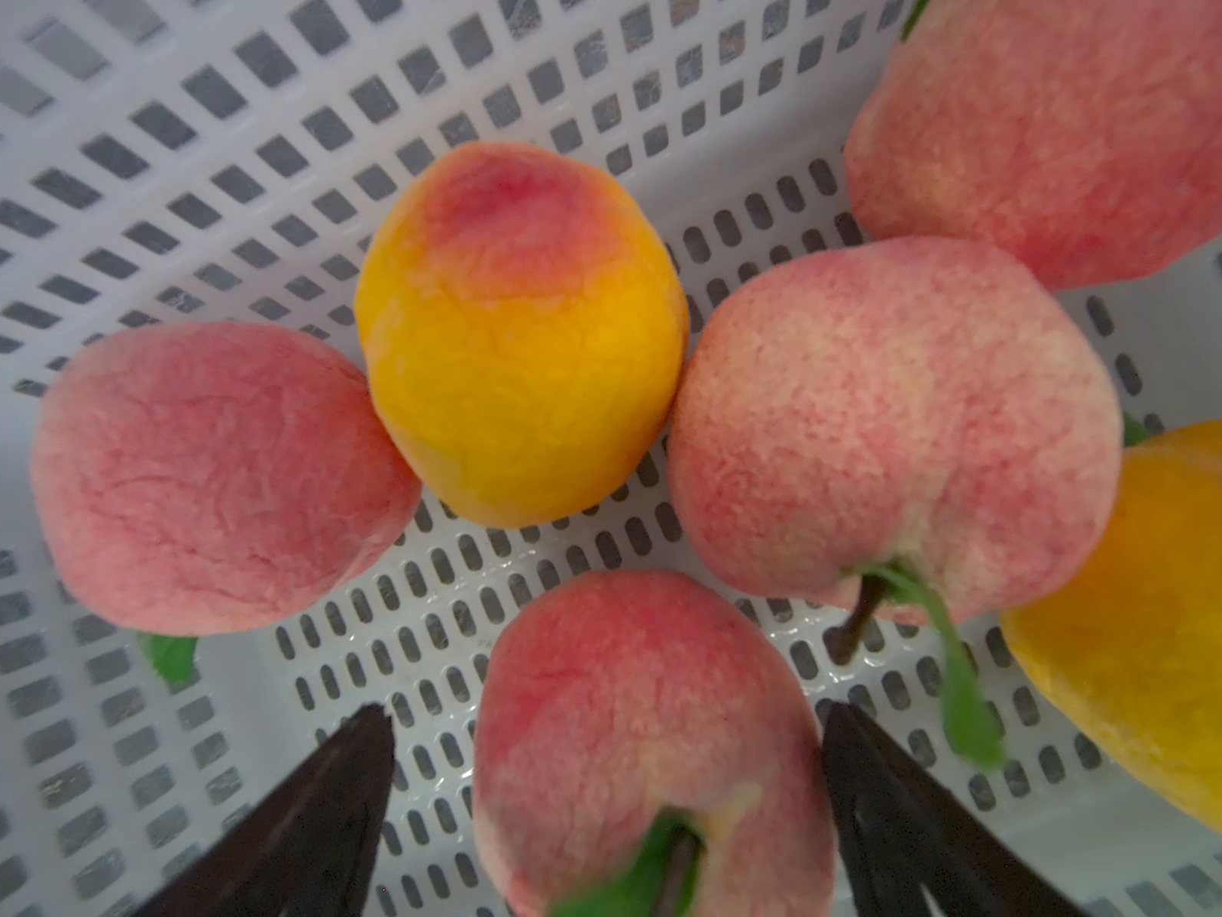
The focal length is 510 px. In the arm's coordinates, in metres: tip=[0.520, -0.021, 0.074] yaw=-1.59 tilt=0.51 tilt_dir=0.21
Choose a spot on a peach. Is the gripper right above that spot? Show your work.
Peach: pixel (643, 711)
Where the gripper would land: (607, 739)
Gap right in the image ≈ 0.007 m
Gap up in the image ≈ 0.011 m
Image right, in the arm's axes = (cos(yaw), sin(yaw)) = (cos(-1.59), sin(-1.59)) = (-0.019, -1.000)
Image up, in the arm's axes = (-sin(yaw), cos(yaw)) = (1.000, -0.019)
Move = gap right * image right + gap up * image up = 0.007 * (-0.019, -1.000) + 0.011 * (1.000, -0.019) = (0.011, -0.007) m
Goal = tip + move = (0.520, -0.021) + (0.011, -0.007) = (0.531, -0.028) m
Length of the move = sqrt(0.011^2 + (-0.007)^2) = 0.013 m
Lined up (within 0.02 m)? 0.013 < 0.02, so yes
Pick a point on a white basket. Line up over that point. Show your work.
White basket: pixel (53, 781)
Where the gripper would land: (607, 739)
Gap right in the image ≈ -0.131 m
Gap up in the image ≈ -0.022 m
Image right, in the arm's axes = (cos(yaw), sin(yaw)) = (cos(-1.59), sin(-1.59)) = (-0.019, -1.000)
Image up, in the arm's axes = (-sin(yaw), cos(yaw)) = (1.000, -0.019)
Move = gap right * image right + gap up * image up = -0.131 * (-0.019, -1.000) + (-0.022) * (1.000, -0.019) = (-0.020, 0.131) m
Goal = tip + move = (0.520, -0.021) + (-0.020, 0.131) = (0.500, 0.110) m
Length of the move = sqrt((-0.020)^2 + 0.131^2) = 0.133 m
Lined up to begin with (within 0.02 m)? 0.133 >= 0.02, so no
